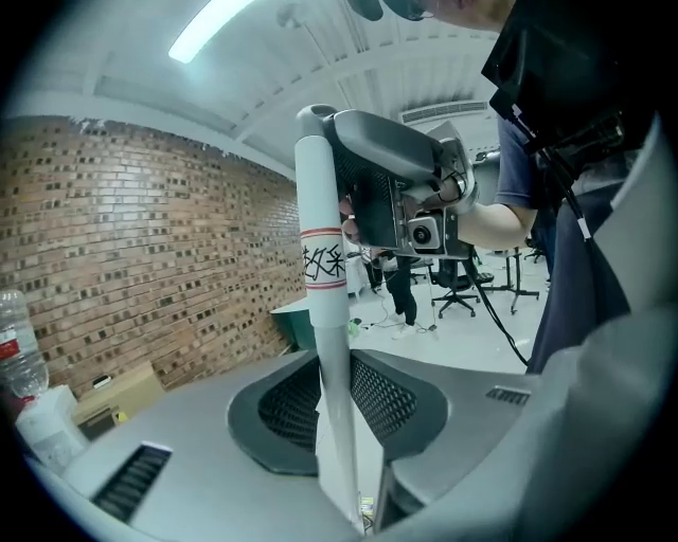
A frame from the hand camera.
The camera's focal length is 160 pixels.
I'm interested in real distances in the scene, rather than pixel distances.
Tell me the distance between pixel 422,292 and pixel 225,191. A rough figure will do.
~315 cm
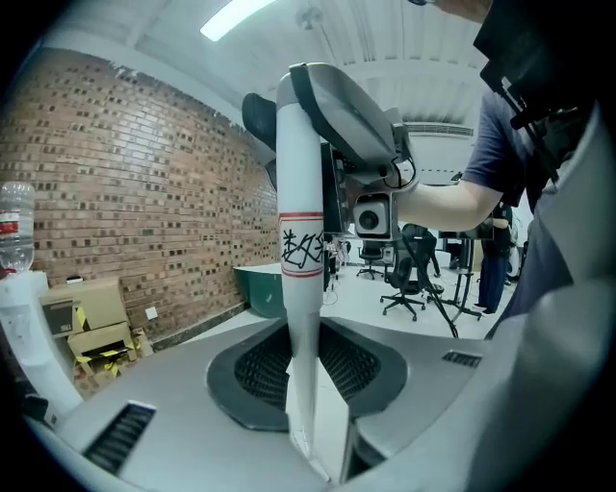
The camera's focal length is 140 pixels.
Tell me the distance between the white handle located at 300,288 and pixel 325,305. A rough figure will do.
~211 cm
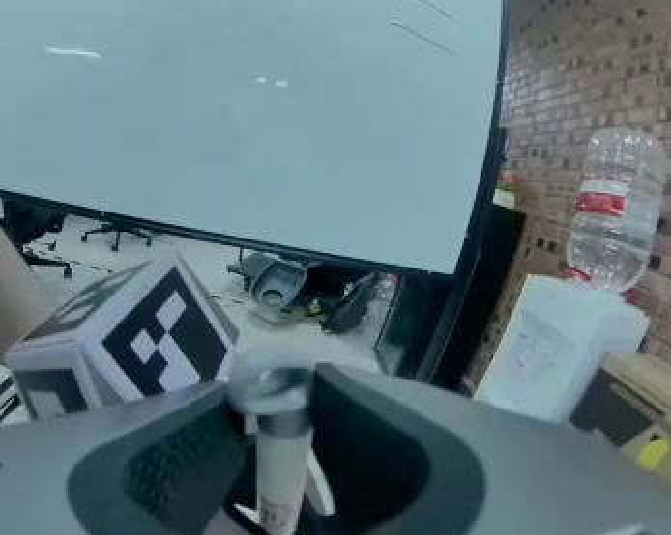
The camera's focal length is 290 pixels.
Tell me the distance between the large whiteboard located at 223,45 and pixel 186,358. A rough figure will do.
~48 cm
